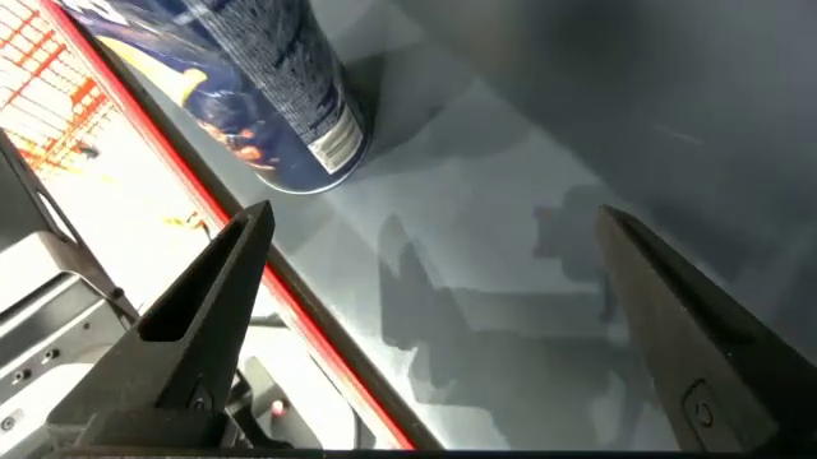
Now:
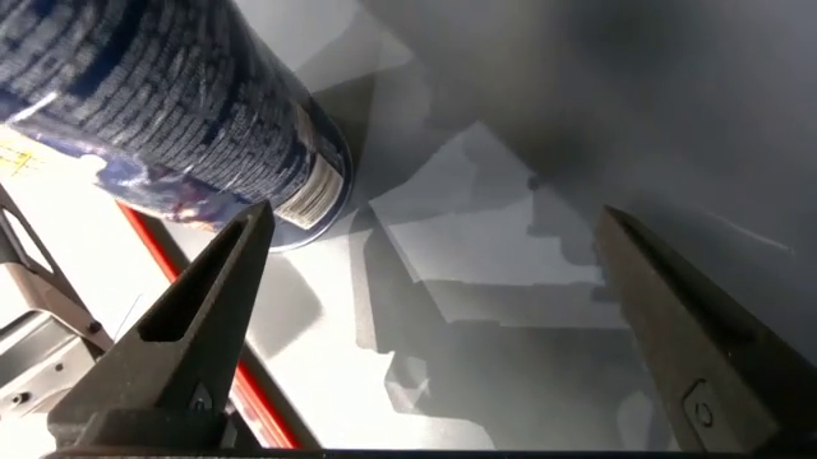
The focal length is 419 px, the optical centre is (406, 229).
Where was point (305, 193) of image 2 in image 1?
[333, 136]
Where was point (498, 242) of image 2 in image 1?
[491, 186]
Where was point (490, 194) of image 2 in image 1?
[484, 148]
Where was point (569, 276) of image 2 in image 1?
[551, 212]
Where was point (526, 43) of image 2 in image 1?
[513, 28]
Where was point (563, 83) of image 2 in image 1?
[544, 59]
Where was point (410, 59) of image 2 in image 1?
[420, 37]
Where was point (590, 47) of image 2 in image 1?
[566, 31]
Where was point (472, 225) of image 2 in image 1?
[470, 172]
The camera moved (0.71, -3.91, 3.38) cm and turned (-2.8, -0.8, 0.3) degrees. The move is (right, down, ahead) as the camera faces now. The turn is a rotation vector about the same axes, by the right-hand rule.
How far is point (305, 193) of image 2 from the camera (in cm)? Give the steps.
Same point in image 1: (333, 136)
Lens distortion: small
Without the rotation = (333, 136) rotated by (2.8, 0.8, -0.3) degrees = (338, 115)
Disparity in y = 115 − 193 = -78 px
Pixels from centre = 115 − 229 = -114 px
Depth = (focal length × move down − pixels from centre × move ahead) ÷ disparity = (419 × (-3.91) − (-114) × 3.38) ÷ (-78) = (-1638.29 − (-385.32)) ÷ (-78) = -1252.97 ÷ (-78) = 16.1 cm
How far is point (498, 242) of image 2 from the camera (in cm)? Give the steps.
Same point in image 1: (491, 186)
Lens distortion: small
Without the rotation = (491, 186) rotated by (2.8, 0.8, -0.3) degrees = (497, 165)
Disparity in y = 165 − 242 = -77 px
Pixels from centre = 165 − 229 = -64 px
Depth = (focal length × move down − pixels from centre × move ahead) ÷ disparity = (419 × (-3.91) − (-64) × 3.38) ÷ (-77) = (-1638.29 − (-216.32)) ÷ (-77) = -1421.97 ÷ (-77) = 18.5 cm
